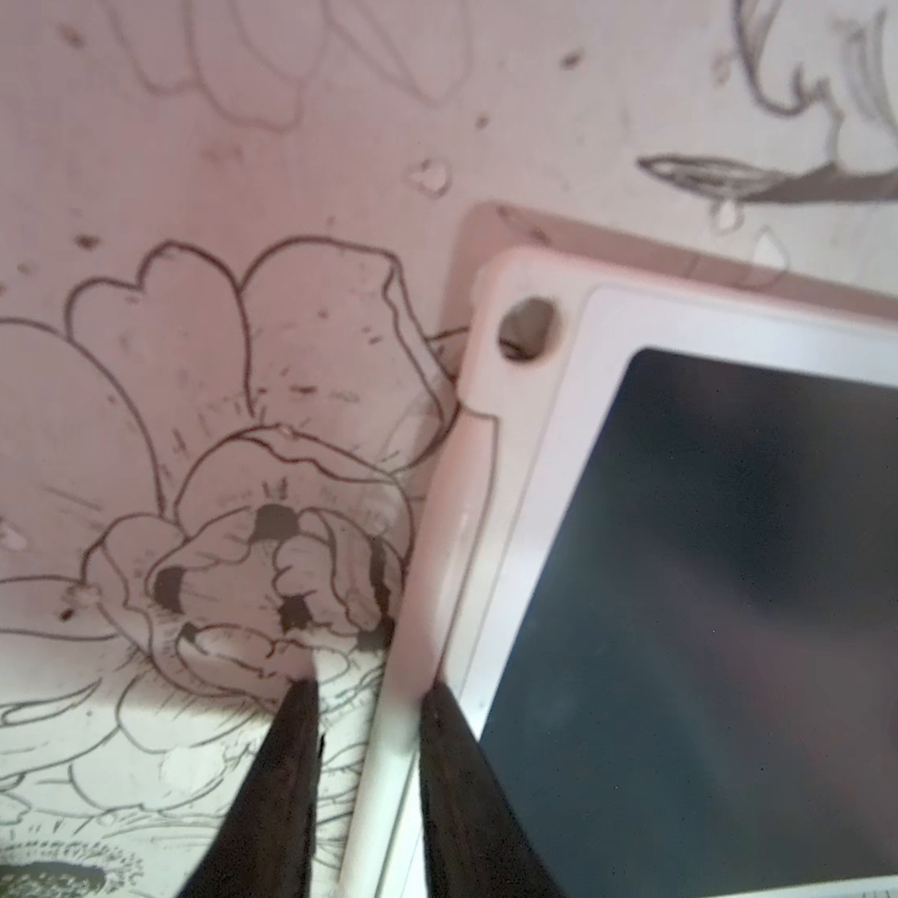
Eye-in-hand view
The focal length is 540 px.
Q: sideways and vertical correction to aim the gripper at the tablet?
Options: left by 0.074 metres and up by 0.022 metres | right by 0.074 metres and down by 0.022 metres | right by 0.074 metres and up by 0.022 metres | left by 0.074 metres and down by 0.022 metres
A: right by 0.074 metres and up by 0.022 metres
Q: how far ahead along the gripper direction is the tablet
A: 0.011 metres.
